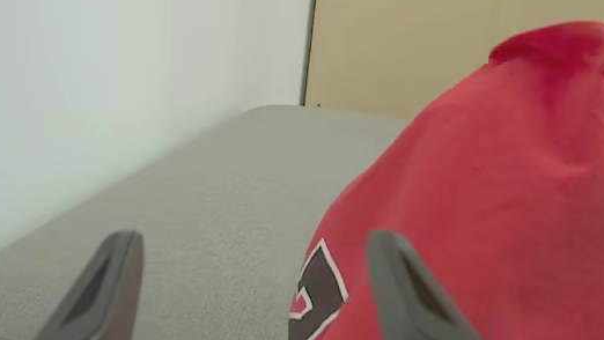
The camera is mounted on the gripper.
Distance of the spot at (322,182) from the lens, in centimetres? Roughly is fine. 81 centimetres
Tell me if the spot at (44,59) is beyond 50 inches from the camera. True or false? False
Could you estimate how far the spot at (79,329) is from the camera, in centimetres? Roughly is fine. 9 centimetres
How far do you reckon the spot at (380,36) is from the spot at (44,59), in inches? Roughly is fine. 45 inches
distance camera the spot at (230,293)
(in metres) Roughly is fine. 0.51 metres
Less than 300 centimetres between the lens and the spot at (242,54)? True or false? True
